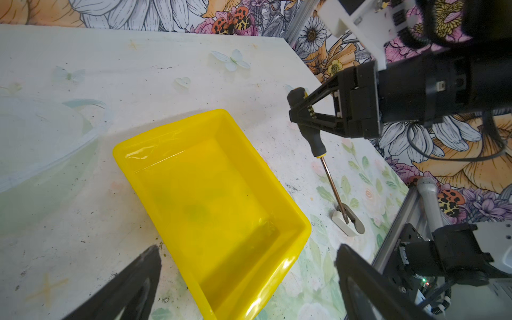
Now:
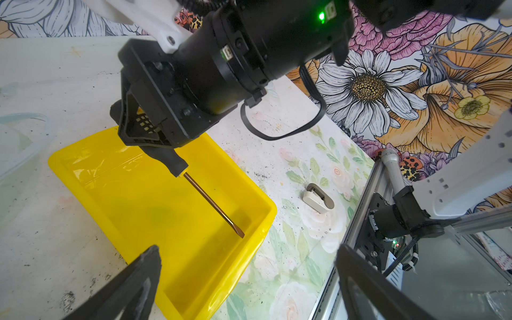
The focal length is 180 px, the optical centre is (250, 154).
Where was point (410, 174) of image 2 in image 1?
[448, 209]
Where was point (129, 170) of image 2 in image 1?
[172, 165]
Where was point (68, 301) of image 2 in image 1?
hidden
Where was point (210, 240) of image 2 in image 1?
[240, 246]
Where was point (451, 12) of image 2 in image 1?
moved
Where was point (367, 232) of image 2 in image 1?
[396, 264]
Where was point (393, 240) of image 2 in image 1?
[423, 278]
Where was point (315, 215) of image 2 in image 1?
[342, 237]
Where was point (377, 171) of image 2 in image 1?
[411, 199]
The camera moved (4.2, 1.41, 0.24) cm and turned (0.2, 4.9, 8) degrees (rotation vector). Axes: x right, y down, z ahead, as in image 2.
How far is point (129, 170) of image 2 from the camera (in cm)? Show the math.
Same point in image 1: (172, 165)
Lens distortion: small
Corrected for the turn = (172, 165) rotated by (-0.2, -4.9, -8) degrees = (155, 178)
Parallax in x = 155 - 129 = 26 px
Pixels from centre = 155 - 250 = -95 px
Depth = (focal length * move right - pixels from centre * move ahead) / parallax = (180 * 4.2 - (-95) * 0.24) / 26 = (756 - (-22.8)) / 26 = 778.8 / 26 = 30.0 cm
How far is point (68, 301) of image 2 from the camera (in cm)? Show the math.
Same point in image 1: hidden, so can't triangulate
Depth by eye ~ 20.0 cm
